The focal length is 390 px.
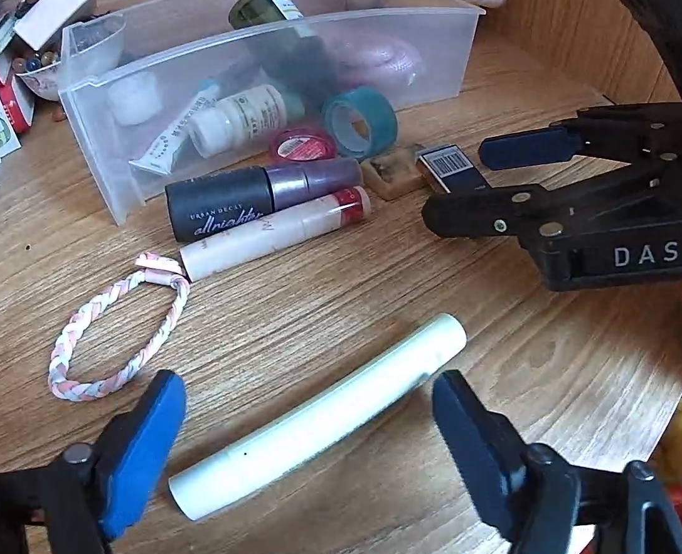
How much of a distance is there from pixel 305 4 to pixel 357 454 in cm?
34.7

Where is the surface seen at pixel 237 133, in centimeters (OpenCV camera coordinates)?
(-5.2, -7.4, 18.3)

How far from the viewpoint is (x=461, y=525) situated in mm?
100

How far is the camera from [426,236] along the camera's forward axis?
6.81 inches

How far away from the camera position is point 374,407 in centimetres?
11.6

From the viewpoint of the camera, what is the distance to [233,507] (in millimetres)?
101

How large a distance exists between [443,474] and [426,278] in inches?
3.11

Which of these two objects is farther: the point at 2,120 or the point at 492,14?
the point at 492,14

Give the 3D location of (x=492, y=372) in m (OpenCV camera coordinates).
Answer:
(0.057, 0.035, 0.134)

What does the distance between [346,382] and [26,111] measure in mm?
326

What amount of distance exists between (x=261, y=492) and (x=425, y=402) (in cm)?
6.2

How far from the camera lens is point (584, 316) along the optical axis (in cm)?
14.9

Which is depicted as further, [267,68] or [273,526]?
[267,68]

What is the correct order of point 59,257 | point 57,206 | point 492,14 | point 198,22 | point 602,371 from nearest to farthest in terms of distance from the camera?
1. point 602,371
2. point 59,257
3. point 57,206
4. point 198,22
5. point 492,14

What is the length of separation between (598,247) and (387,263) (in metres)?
0.088

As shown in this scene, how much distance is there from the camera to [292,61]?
168 millimetres

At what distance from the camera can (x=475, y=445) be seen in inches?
3.22

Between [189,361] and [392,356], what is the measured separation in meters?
0.072

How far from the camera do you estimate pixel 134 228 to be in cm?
16.9

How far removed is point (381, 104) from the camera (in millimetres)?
181

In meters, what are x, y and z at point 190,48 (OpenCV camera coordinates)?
(-0.060, -0.095, 0.130)

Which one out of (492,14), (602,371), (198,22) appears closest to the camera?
(602,371)

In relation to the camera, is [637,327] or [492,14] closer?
[637,327]
